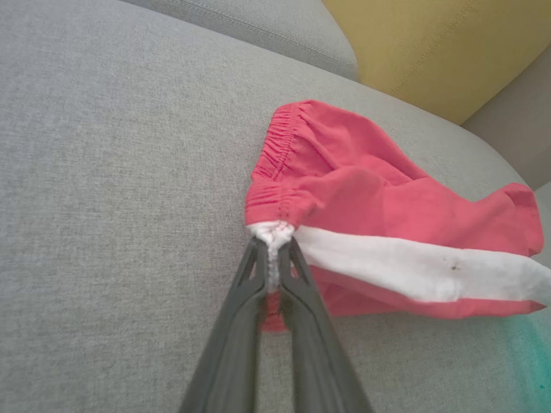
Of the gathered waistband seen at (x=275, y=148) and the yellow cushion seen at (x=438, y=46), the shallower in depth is the gathered waistband.
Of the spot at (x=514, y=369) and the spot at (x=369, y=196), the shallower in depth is the spot at (x=369, y=196).
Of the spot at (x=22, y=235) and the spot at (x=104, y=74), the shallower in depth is the spot at (x=22, y=235).
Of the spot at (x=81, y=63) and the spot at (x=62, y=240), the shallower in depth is the spot at (x=62, y=240).
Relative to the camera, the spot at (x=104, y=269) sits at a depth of 0.122 meters.
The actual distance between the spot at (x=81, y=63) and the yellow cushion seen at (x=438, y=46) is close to 0.626 meters.
